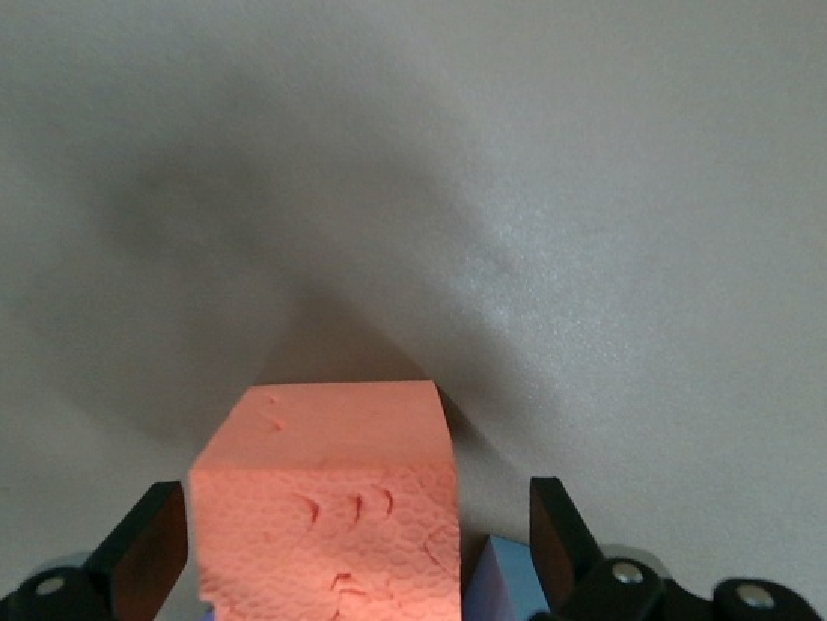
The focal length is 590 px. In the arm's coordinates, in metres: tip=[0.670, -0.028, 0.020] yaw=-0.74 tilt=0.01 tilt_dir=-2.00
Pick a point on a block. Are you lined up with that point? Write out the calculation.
Block: pixel (324, 483)
Where the gripper would land: (358, 490)
Offset right in the picture ≈ -0.005 m
Offset up in the picture ≈ 0.023 m
Picture right, in the arm's axes = (cos(yaw), sin(yaw)) = (cos(-0.74), sin(-0.74)) = (0.738, -0.674)
Picture up, in the arm's axes = (-sin(yaw), cos(yaw)) = (0.674, 0.738)
Move = offset right × picture right + offset up × picture up = -0.005 × (0.738, -0.674) + 0.023 × (0.674, 0.738) = (0.012, 0.020) m
Target = tip + move = (0.670, -0.028) + (0.012, 0.020) = (0.682, -0.008) m
Distance to move = √(0.012² + 0.020²) = 0.023 m
Lined up (within 0.02 m)? 0.023 ≥ 0.02, so no
